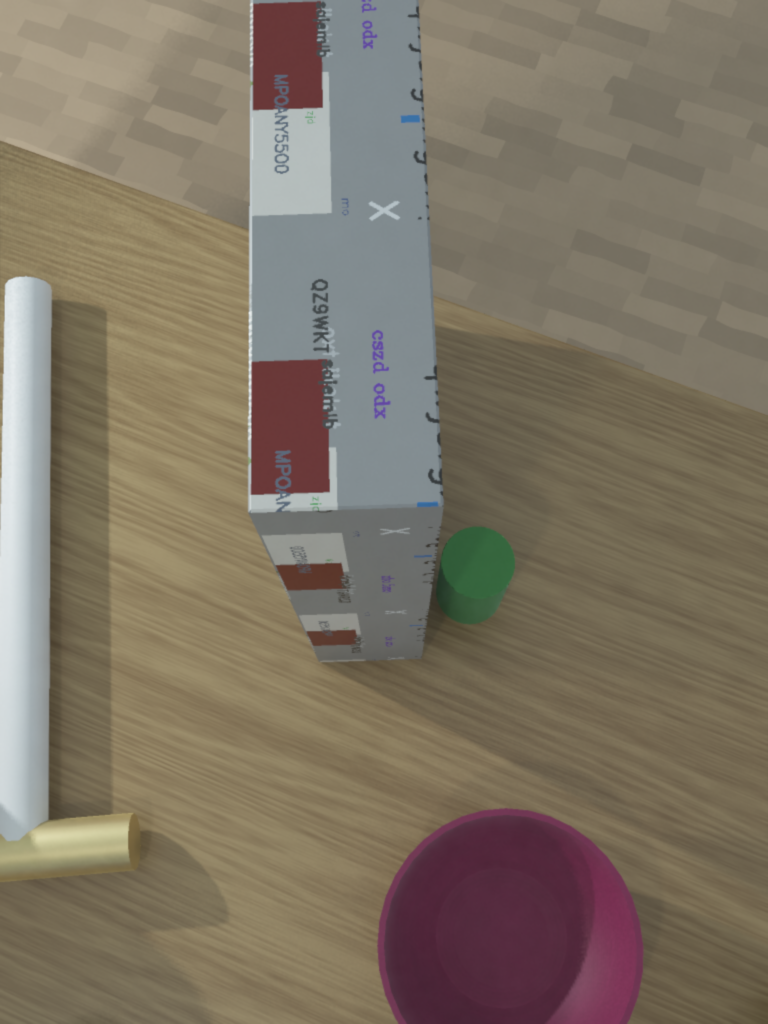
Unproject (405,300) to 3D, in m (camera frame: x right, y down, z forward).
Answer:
(0.006, -0.061, 0.309)

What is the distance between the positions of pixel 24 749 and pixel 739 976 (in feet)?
1.191

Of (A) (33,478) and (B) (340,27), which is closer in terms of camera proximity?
(B) (340,27)

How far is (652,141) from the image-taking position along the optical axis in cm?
140.5

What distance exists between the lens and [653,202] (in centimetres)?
137.9

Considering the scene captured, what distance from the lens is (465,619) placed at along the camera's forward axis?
21.66 inches

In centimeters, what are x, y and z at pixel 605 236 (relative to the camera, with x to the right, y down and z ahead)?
(28.4, -35.3, 136.6)

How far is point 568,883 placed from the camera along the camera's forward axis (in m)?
0.513

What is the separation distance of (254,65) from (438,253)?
3.453 ft

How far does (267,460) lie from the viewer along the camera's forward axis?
0.295m

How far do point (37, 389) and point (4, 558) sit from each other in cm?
9.5

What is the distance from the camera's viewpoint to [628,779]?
1.769 ft

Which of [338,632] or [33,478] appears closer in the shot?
[338,632]

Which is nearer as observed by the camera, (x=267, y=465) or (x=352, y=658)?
(x=267, y=465)

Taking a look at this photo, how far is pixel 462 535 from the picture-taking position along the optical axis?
1.663 feet

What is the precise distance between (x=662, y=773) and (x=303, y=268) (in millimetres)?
347

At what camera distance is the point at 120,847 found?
0.507m
